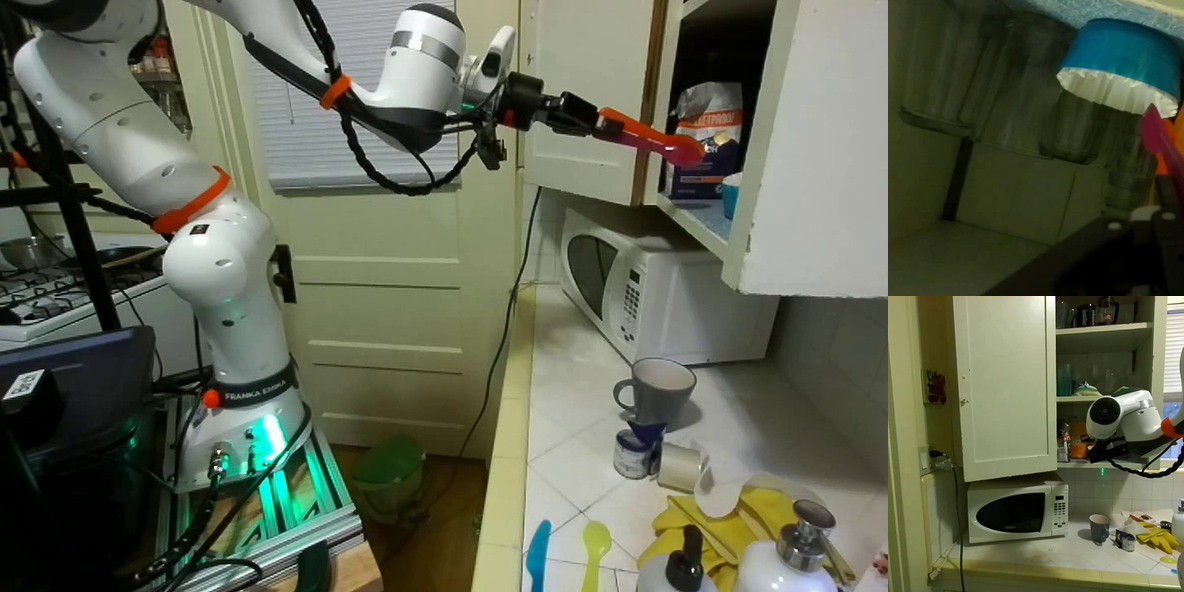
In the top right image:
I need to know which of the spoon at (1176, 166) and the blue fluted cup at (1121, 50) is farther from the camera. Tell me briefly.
The blue fluted cup sits farther back.

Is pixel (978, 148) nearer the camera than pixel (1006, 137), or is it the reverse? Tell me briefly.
Going with pixel (1006, 137).

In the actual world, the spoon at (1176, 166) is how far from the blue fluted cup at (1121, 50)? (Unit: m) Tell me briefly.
That's roughly 0.177 meters.

